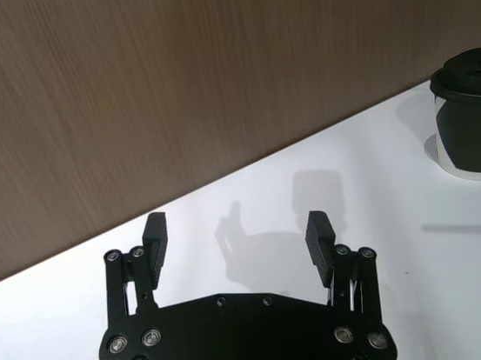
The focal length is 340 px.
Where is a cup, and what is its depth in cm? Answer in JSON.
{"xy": [473, 112], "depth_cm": 29.2}
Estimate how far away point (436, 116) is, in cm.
32.7
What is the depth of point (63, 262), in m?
0.339
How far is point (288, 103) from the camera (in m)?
0.430
